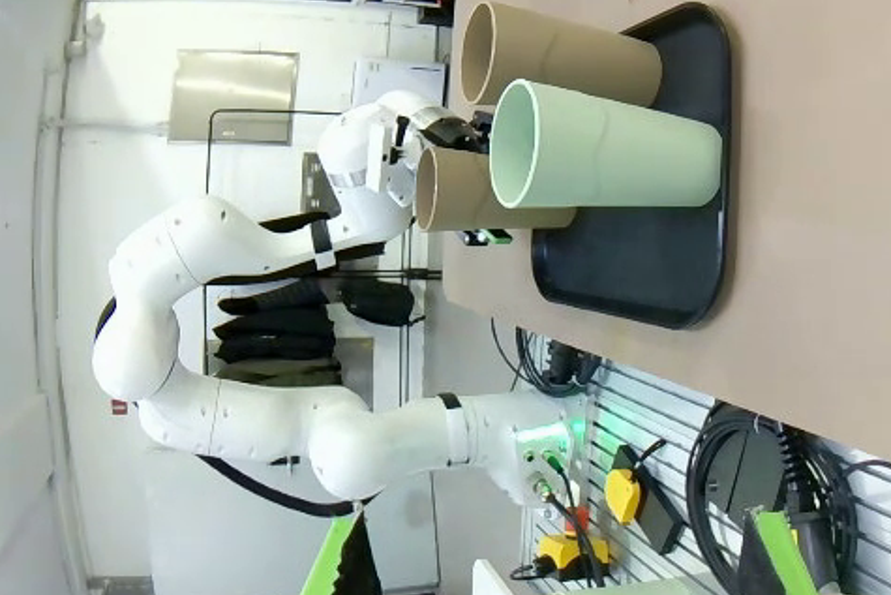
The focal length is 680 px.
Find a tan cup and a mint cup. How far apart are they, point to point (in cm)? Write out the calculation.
Tan cup: pixel (509, 42), depth ≈ 48.1 cm
Mint cup: pixel (567, 149), depth ≈ 41.9 cm
Gap in the image plane ≈ 11.1 cm
Depth gap = 48.1 − 41.9 = 6.2 cm
Total distance = √(gap in the image plane² + depth gap²) = √(11.1² + 6.2²) = 12.7 cm
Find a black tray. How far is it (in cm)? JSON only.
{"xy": [646, 263], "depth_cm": 58.9}
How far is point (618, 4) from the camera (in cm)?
61.2
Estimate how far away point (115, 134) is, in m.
3.51
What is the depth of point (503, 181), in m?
0.48
